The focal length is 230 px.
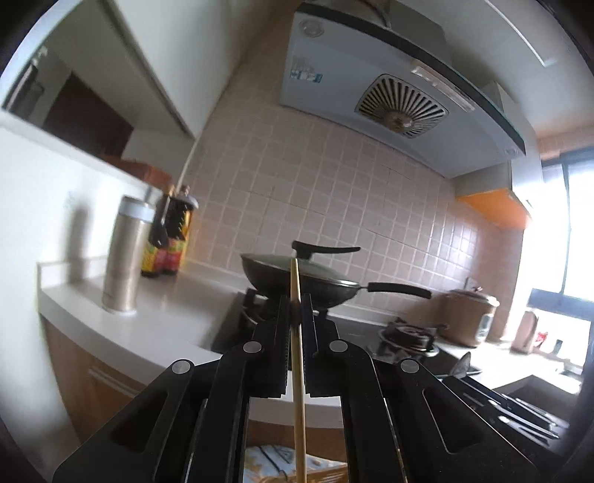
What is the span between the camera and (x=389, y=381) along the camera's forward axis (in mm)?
70

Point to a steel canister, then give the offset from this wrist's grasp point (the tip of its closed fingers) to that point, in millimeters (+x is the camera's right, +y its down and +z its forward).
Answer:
(126, 256), offset (-273, -19, 162)

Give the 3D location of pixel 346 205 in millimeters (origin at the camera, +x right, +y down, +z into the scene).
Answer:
(193, -158, 861)

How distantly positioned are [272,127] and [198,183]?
36.0 centimetres

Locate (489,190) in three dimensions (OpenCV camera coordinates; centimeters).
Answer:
(84.6, -24.6, 71.8)

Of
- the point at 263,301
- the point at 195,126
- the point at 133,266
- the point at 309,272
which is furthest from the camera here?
the point at 195,126

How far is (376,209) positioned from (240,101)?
0.717 meters

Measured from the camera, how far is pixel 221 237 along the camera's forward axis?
800 mm

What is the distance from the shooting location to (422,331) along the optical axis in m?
0.604

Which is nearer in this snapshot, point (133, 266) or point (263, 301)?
point (133, 266)

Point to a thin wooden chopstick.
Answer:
(297, 371)

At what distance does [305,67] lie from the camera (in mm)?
561

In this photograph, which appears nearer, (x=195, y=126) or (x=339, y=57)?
(x=339, y=57)

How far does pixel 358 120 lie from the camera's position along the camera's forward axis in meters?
0.814

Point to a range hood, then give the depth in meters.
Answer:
(371,97), 0.651 meters

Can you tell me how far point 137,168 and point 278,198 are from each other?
0.506 meters

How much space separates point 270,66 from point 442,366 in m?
1.294

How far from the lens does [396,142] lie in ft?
2.786

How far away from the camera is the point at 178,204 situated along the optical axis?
631 mm

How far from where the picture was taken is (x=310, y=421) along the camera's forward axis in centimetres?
25.5
